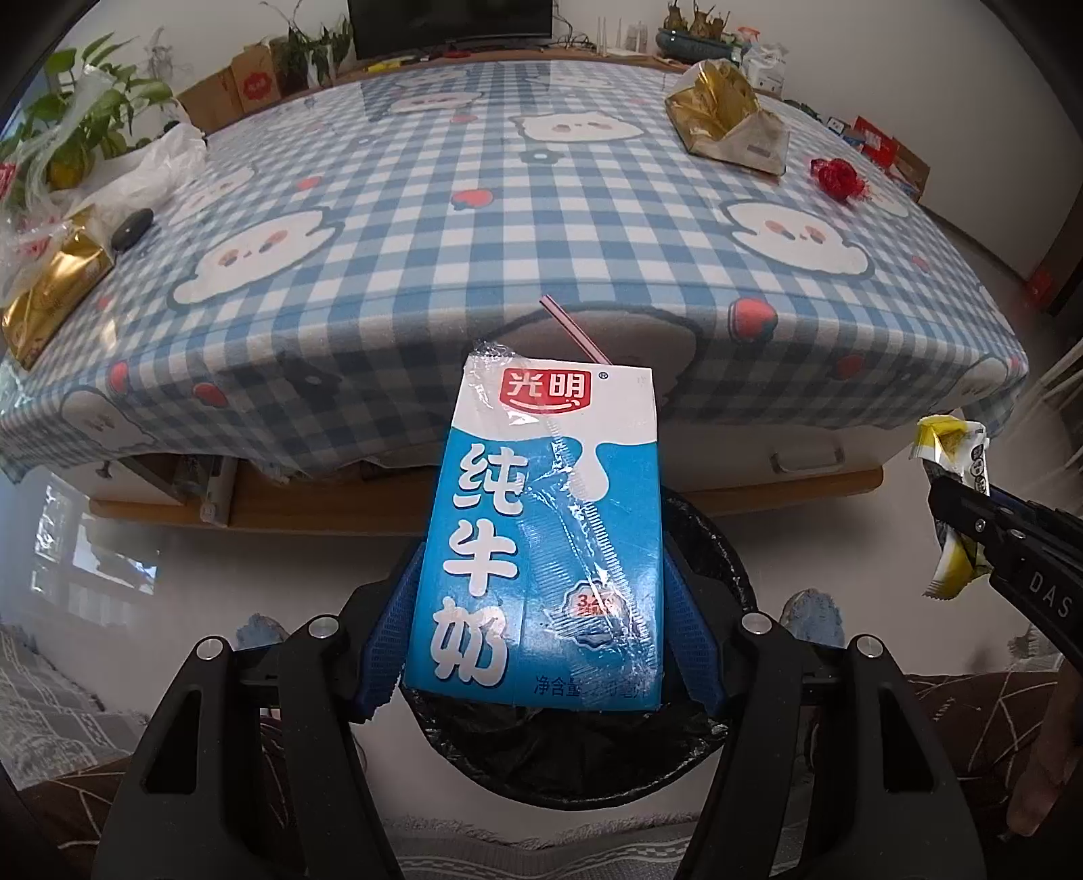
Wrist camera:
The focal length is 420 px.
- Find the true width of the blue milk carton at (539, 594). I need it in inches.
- 2.4 in.
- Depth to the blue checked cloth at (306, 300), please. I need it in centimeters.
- 16.0 cm.
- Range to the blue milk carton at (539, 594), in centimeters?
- 9.9 cm.
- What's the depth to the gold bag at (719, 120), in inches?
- 10.5 in.
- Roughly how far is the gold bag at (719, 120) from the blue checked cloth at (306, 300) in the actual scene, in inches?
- 14.6 in.
